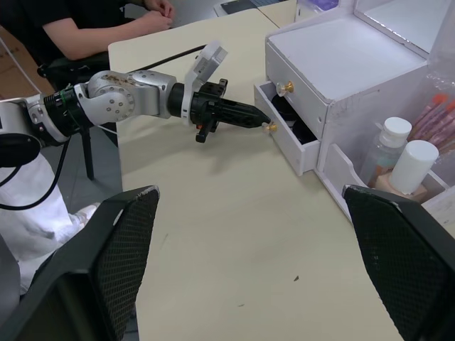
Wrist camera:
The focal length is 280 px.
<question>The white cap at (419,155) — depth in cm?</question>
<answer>Roughly 21.7 centimetres</answer>
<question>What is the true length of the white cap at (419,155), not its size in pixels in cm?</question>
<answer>Roughly 4.7 centimetres</answer>
